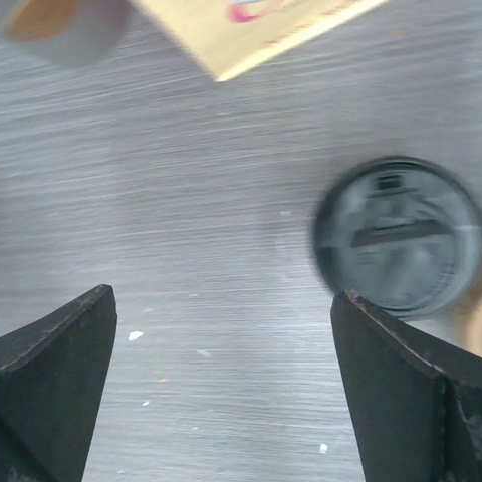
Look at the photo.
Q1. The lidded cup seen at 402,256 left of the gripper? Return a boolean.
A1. false

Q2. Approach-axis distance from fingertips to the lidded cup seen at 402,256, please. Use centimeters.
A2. about 5.8 cm

